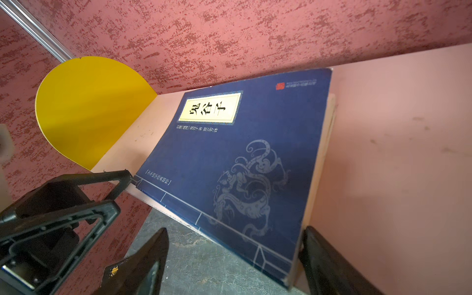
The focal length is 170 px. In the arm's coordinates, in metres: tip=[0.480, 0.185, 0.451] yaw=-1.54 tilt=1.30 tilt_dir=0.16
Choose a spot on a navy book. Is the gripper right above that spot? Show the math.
Navy book: at (227, 169)
Going straight down, the gripper lands at: (239, 243)
Gap right in the image: about -0.006 m
Gap up in the image: about 0.049 m
Image right, in the arm's axes = (cos(yaw), sin(yaw)) = (cos(-1.54), sin(-1.54)) = (0.031, -1.000)
Image up, in the arm's axes = (-sin(yaw), cos(yaw)) = (1.000, 0.031)
Move = gap right * image right + gap up * image up = -0.006 * (0.031, -1.000) + 0.049 * (1.000, 0.031) = (0.049, 0.008) m
New position = tip + move = (0.480, 0.185) + (0.049, 0.008) = (0.529, 0.193) m
Distance to move = sqrt(0.049^2 + 0.008^2) = 0.050 m
Lined up (within 0.02 m)? 0.050 >= 0.02, so no
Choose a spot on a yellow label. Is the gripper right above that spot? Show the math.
Yellow label: at (215, 109)
Going straight down, the gripper lands at: (239, 243)
Gap right in the image: about -0.016 m
Gap up in the image: about 0.120 m
Image right, in the arm's axes = (cos(yaw), sin(yaw)) = (cos(-1.54), sin(-1.54)) = (0.031, -1.000)
Image up, in the arm's axes = (-sin(yaw), cos(yaw)) = (1.000, 0.031)
Move = gap right * image right + gap up * image up = -0.016 * (0.031, -1.000) + 0.120 * (1.000, 0.031) = (0.120, 0.020) m
New position = tip + move = (0.480, 0.185) + (0.120, 0.020) = (0.600, 0.205) m
Distance to move = sqrt(0.120^2 + 0.020^2) = 0.122 m
Lined up (within 0.02 m)? 0.122 >= 0.02, so no
